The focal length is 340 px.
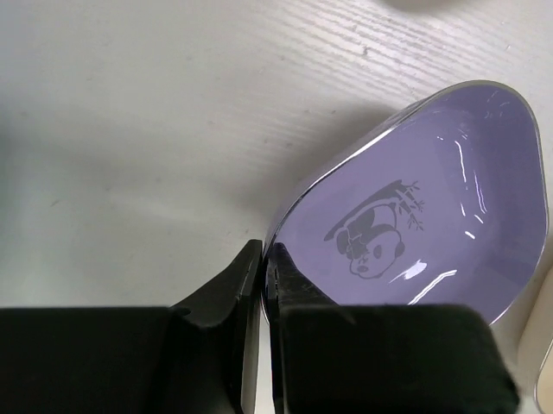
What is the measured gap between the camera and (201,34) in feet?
0.539

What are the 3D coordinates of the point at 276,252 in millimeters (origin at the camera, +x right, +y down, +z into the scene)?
(-1, 15, 126)

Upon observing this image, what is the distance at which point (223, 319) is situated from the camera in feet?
0.210

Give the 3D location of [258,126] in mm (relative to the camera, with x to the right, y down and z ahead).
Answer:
(-11, -46, 180)

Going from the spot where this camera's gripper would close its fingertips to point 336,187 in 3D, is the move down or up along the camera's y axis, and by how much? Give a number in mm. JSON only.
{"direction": "up", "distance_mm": 28}

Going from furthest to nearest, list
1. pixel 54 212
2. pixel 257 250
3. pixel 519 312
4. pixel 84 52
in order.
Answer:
1. pixel 519 312
2. pixel 54 212
3. pixel 84 52
4. pixel 257 250

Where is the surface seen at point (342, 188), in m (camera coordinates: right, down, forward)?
(0.032, -0.012, 0.172)

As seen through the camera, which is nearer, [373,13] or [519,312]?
[373,13]

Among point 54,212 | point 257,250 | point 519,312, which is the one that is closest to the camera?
point 257,250

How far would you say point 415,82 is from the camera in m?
0.182

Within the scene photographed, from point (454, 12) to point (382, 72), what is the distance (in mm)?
47

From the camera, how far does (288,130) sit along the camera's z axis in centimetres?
18.2

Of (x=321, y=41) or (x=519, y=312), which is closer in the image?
(x=321, y=41)

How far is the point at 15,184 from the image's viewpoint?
0.175 m

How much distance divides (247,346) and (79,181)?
0.145 metres

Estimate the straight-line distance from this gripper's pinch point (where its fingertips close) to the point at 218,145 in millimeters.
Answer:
66

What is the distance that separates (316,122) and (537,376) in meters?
0.249

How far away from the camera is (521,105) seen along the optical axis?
16.6cm

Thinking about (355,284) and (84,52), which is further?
(355,284)

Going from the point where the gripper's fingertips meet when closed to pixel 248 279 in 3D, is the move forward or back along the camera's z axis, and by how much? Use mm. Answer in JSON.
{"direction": "back", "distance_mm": 50}

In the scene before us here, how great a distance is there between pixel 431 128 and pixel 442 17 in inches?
2.34

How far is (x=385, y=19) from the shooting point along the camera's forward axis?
171 millimetres

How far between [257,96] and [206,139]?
0.035 metres

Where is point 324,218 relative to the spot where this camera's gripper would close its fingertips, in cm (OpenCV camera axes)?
(2.9, -1.3, 2.4)

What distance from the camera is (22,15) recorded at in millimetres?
154

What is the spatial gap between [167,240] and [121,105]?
0.247 feet

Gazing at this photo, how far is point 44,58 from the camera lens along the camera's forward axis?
0.524ft
